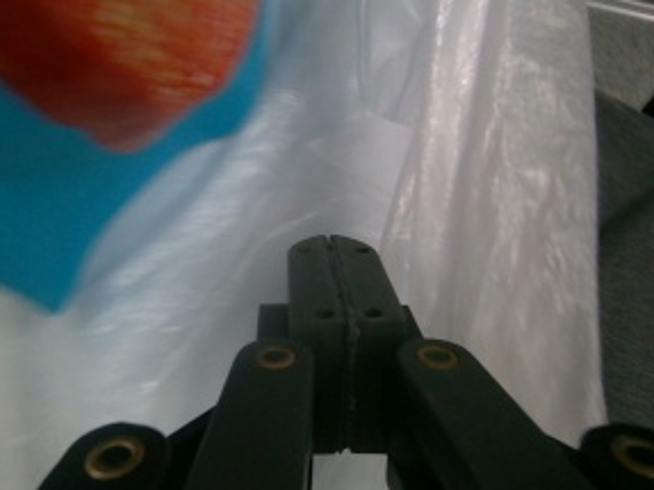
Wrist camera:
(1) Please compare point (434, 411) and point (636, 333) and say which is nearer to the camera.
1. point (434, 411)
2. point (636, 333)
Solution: 1
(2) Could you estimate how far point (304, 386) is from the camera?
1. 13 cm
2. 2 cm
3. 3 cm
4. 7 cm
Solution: 4
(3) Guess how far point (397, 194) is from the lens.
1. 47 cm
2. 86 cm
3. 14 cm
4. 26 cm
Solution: 3
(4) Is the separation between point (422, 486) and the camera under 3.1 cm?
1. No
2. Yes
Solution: 1
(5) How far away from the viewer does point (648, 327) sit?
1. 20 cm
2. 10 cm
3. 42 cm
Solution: 1
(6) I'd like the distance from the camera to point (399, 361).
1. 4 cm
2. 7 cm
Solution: 2
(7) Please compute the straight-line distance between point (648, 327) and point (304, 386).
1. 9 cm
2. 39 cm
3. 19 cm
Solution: 3
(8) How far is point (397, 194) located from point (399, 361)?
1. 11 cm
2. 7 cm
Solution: 2
